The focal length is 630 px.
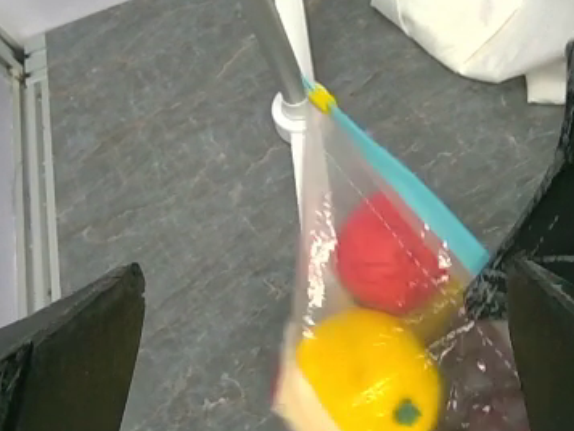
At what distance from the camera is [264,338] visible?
1.759 ft

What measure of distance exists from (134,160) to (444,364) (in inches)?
17.58

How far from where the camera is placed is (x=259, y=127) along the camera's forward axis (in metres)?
0.621

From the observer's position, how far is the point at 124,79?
2.277 ft

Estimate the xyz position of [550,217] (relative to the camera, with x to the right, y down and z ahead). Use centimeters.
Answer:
(9.9, 0.1, 23.1)

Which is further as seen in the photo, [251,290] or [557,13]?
[251,290]

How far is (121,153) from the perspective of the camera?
25.77 inches

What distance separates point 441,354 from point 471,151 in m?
0.307

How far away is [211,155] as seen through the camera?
0.623 metres

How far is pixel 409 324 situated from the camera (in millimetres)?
289

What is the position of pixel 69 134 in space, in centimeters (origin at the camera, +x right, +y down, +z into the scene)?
(-23.0, -8.7, 68.4)

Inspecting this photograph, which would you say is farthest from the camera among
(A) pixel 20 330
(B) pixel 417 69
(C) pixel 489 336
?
(B) pixel 417 69

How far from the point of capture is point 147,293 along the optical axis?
1.916 ft

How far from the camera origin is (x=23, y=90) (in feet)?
2.485

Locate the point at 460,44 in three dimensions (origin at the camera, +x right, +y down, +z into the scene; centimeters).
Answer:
(16.1, -15.9, 57.0)

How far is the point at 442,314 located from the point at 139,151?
444mm

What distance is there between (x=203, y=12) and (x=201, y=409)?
423 mm

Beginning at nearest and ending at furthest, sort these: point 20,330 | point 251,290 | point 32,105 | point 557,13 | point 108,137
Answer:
point 20,330
point 557,13
point 251,290
point 108,137
point 32,105

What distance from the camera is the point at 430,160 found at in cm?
55.7

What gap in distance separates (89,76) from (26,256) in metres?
0.208

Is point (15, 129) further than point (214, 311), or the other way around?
point (15, 129)

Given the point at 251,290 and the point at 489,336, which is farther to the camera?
the point at 251,290

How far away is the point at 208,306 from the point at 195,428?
0.102 meters
